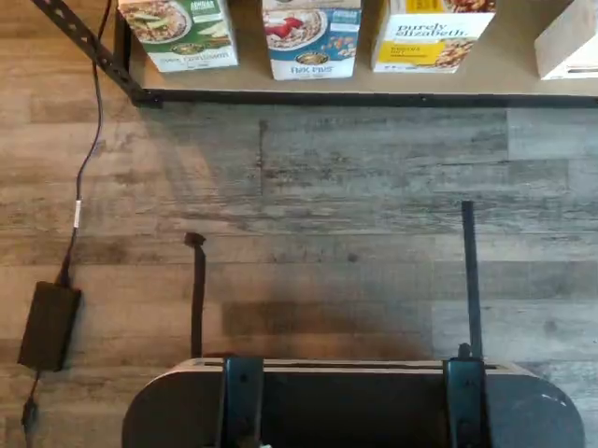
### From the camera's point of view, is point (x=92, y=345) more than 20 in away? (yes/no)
yes

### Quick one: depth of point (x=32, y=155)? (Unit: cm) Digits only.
97.9

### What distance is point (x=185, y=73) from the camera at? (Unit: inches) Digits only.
35.4

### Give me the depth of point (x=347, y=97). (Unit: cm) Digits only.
92.2

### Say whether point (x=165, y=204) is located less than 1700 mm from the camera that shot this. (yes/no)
yes

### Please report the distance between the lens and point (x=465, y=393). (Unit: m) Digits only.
0.582

